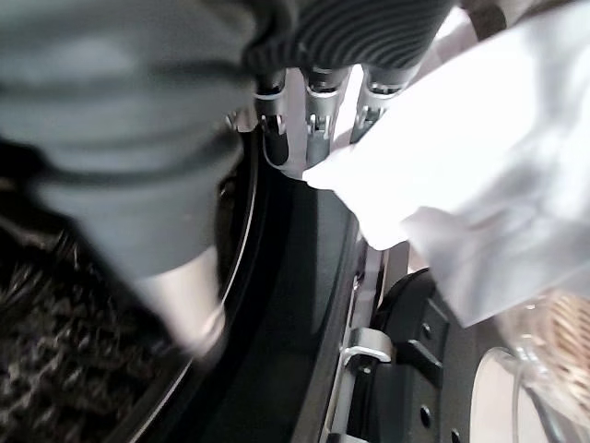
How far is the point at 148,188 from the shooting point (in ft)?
0.207

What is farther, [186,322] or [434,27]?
[186,322]

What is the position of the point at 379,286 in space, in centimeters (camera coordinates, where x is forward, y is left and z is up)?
(20.6, -7.0, -3.6)

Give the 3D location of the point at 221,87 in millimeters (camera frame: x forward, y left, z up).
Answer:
(57, 12, 29)

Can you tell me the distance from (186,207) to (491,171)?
15.2cm

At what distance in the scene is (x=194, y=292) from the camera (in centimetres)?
9.5

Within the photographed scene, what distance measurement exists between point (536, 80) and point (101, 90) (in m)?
0.171

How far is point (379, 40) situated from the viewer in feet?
0.210

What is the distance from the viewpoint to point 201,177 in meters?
0.067

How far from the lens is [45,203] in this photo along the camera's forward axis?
0.062 meters

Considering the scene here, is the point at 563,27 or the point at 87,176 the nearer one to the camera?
the point at 87,176

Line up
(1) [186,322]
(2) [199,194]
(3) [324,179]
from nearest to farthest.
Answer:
(2) [199,194], (1) [186,322], (3) [324,179]

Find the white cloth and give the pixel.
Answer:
(461, 157)

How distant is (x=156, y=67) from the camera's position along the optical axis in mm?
47

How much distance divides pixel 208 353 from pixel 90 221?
0.109 m

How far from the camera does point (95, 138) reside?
5.3 cm

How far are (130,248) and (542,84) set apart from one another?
0.180m

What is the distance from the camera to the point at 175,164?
2.42 inches
